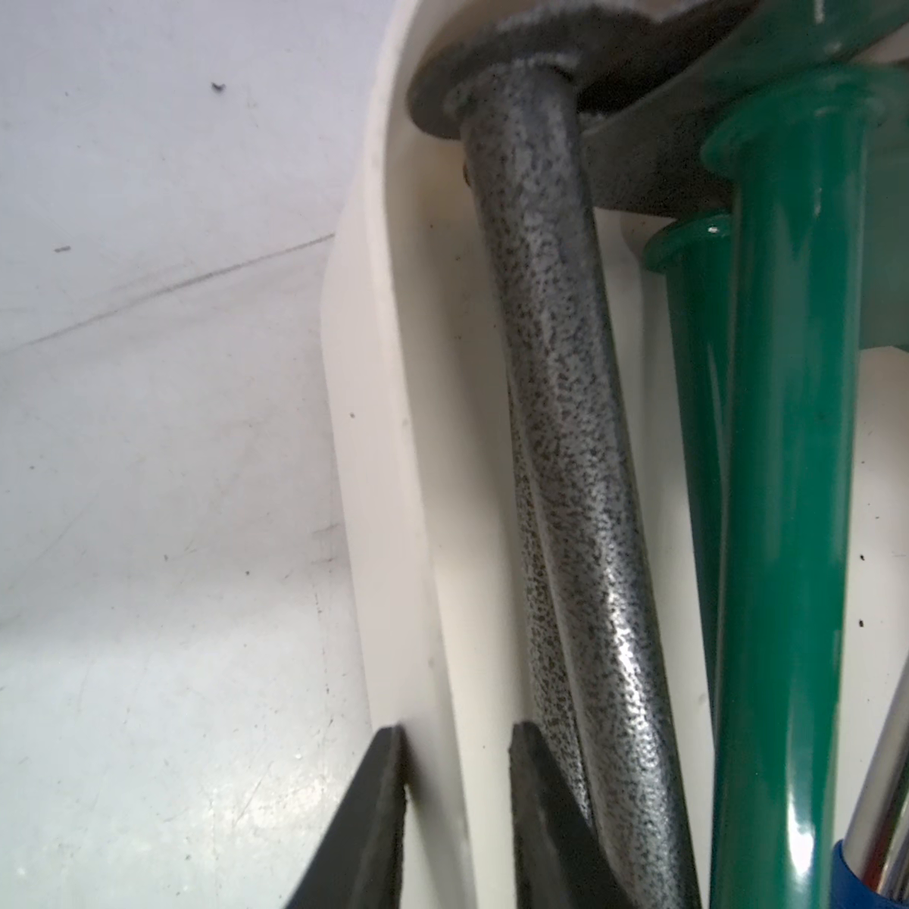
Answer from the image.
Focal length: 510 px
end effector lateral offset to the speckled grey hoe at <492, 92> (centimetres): right 1
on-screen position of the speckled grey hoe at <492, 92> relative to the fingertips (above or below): above
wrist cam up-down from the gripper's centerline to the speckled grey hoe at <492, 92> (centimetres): up 10
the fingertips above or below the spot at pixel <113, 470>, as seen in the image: below
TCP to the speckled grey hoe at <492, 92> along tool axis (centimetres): 4
